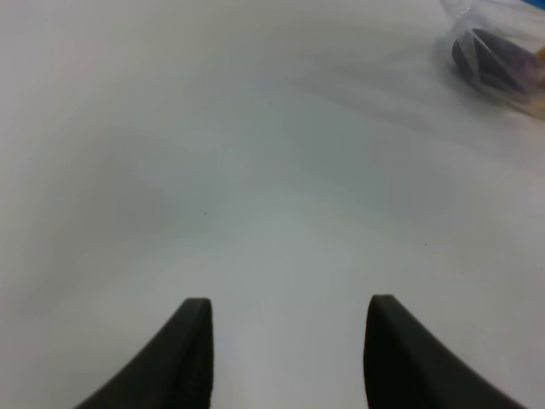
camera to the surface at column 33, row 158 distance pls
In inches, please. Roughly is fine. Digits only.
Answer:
17
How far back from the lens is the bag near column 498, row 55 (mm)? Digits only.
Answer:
502
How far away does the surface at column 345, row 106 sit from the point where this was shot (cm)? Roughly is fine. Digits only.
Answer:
48
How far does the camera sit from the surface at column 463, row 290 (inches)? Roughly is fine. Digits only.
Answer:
14
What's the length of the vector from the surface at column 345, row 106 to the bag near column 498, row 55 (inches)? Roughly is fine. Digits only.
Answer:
6
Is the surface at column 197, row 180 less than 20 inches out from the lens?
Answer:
yes
